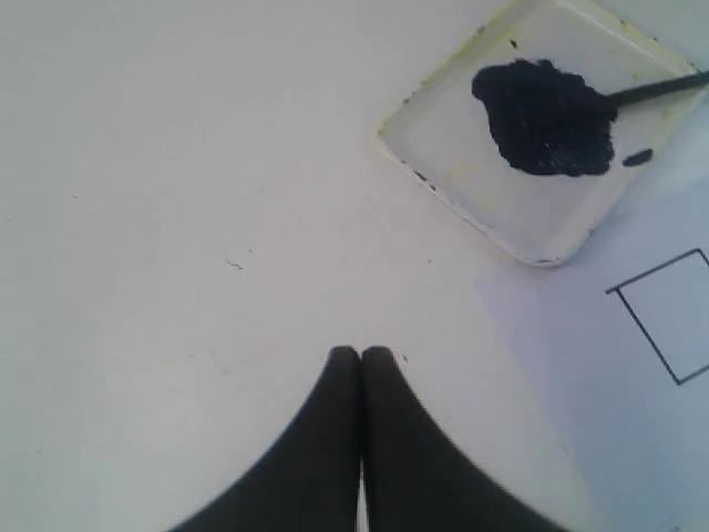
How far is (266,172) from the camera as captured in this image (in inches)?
18.09

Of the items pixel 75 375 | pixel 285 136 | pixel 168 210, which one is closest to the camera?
pixel 75 375

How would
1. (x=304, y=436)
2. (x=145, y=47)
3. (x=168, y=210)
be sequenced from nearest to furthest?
(x=304, y=436) < (x=168, y=210) < (x=145, y=47)

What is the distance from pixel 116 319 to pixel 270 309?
0.11m

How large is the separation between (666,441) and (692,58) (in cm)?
35.8

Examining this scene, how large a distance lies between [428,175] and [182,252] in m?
0.21

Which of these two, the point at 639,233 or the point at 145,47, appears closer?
the point at 639,233

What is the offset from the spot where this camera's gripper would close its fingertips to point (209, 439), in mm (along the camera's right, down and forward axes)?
(-99, 103, 254)

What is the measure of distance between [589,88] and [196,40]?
1.194ft

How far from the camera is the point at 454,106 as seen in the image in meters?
0.49

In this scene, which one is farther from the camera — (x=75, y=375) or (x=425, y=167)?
(x=425, y=167)

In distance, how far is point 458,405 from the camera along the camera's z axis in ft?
1.27

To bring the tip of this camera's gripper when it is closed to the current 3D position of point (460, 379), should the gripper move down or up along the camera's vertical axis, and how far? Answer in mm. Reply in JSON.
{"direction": "down", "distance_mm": 68}

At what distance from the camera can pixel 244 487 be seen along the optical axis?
2.71 inches

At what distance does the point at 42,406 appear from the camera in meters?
0.38

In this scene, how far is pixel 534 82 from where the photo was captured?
0.50 m

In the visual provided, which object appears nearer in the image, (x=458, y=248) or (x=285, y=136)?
(x=458, y=248)

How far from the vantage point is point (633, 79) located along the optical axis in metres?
0.50

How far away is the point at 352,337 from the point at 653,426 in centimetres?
21.8

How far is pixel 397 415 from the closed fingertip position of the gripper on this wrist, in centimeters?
3.3

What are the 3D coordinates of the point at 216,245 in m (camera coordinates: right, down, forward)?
(-0.108, 0.003, 0.432)

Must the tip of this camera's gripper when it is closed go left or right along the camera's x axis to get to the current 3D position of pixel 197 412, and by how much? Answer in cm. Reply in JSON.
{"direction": "left", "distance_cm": 10.9}

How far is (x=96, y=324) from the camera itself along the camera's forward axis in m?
0.40

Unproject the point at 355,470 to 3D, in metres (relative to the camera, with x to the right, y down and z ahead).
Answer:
(0.000, 0.035, 0.085)

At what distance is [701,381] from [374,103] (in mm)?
336

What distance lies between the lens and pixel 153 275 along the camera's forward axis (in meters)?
0.42

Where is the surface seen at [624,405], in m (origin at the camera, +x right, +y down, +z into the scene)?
(0.192, 0.116, 0.390)
